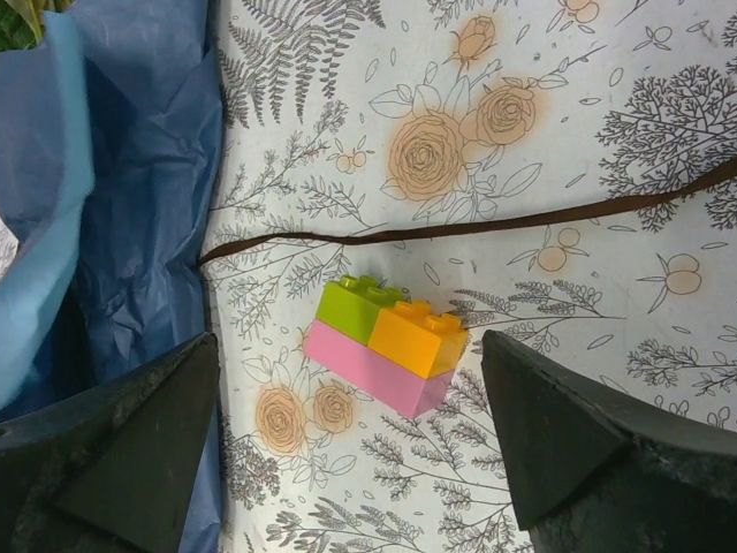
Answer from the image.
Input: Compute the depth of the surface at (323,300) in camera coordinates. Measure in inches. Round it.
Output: 9 in.
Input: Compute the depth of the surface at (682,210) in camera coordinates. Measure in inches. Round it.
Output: 7 in.
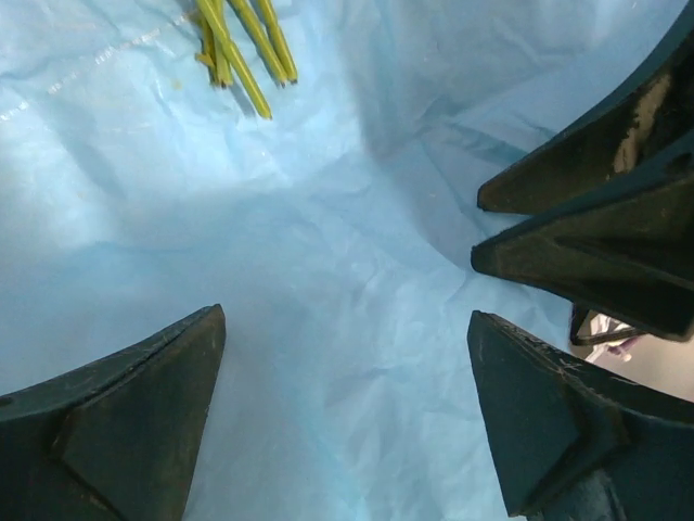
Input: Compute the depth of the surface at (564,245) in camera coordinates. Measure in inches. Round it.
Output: 7 in.
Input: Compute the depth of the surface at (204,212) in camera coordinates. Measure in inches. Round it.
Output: 7 in.
